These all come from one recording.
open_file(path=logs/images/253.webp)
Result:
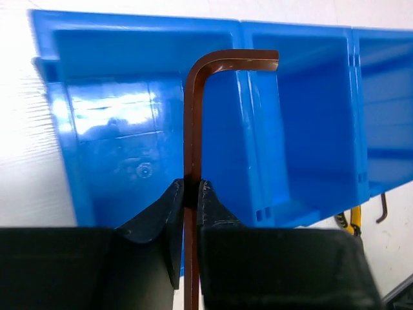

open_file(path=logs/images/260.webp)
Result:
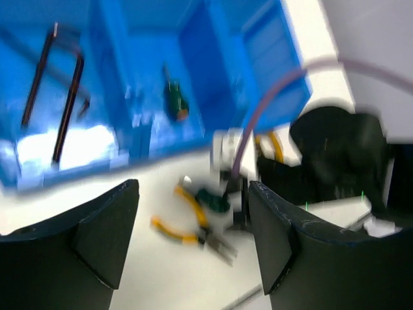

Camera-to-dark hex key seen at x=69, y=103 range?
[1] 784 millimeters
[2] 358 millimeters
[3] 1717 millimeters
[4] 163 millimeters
[2]
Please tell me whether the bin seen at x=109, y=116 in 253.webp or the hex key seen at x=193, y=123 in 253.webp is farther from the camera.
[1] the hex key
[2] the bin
[2]
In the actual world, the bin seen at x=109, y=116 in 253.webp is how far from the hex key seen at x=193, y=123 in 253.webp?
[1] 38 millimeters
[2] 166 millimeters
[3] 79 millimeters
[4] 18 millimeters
[2]
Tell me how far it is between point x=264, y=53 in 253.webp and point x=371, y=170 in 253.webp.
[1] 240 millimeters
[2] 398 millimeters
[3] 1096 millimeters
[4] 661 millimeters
[2]
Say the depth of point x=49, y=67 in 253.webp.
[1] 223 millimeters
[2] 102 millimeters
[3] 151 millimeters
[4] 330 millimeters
[3]
